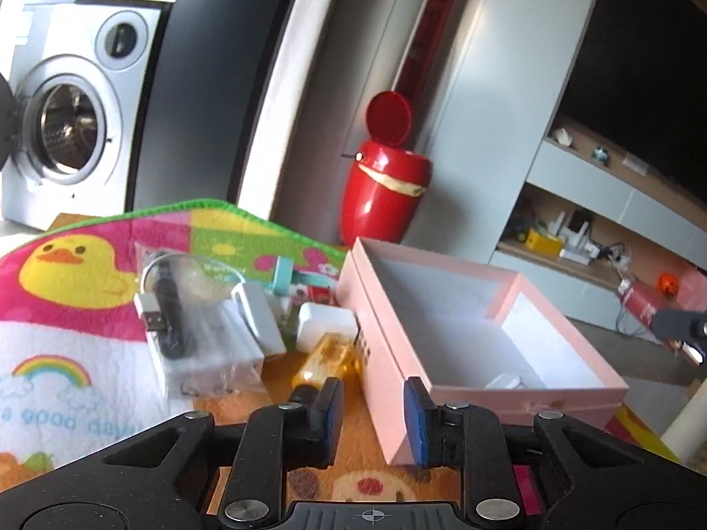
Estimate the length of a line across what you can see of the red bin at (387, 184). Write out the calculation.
True size ~ 24.0 cm
Edge pixels: (353, 163), (428, 185)
Size in pixels = sqrt((428 - 353)**2 + (185 - 163)**2) = 78 px
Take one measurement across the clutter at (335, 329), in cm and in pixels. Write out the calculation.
True size ~ 4.6 cm
Edge pixels: (297, 326), (357, 332)
Size in pixels = sqrt((357 - 297)**2 + (332 - 326)**2) = 60 px
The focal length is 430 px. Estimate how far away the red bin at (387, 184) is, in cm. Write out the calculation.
Depth = focal length * true size / size in pixels = 430 * 24.0 / 78 = 132.3 cm
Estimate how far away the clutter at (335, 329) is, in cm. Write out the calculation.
Depth = focal length * true size / size in pixels = 430 * 4.6 / 60 = 33.0 cm
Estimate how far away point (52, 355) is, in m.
0.221
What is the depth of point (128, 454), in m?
0.073
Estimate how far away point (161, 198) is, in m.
1.212
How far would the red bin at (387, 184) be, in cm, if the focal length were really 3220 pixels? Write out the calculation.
Depth = focal length * true size / size in pixels = 3220 * 24.0 / 78 = 990.8 cm
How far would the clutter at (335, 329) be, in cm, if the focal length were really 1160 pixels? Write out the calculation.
Depth = focal length * true size / size in pixels = 1160 * 4.6 / 60 = 88.9 cm
